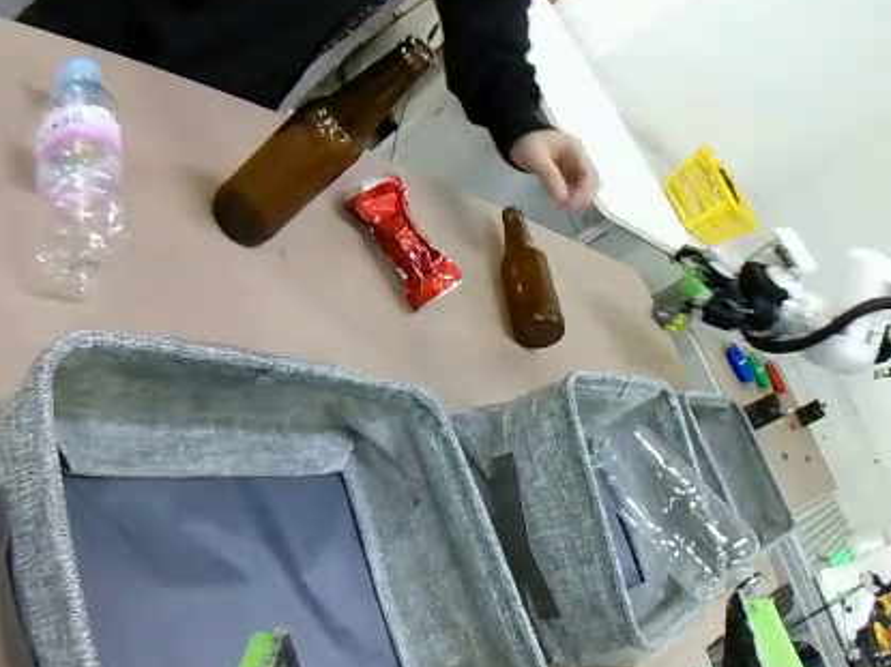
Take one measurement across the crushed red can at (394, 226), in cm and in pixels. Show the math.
Actual span ≈ 11.7 cm
Edge pixels: (366, 183), (440, 295)
Span in pixels = √((440 - 366)² + (295 - 183)²) = 134 px
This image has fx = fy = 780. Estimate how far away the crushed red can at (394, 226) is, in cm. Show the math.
Depth = focal length × actual span / span in pixels = 780 × 11.7 / 134 = 68.1 cm
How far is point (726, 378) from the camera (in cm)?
225.8
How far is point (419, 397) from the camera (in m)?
0.491
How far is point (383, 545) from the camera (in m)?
0.500
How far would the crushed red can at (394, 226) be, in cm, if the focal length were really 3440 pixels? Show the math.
Depth = focal length × actual span / span in pixels = 3440 × 11.7 / 134 = 300.4 cm
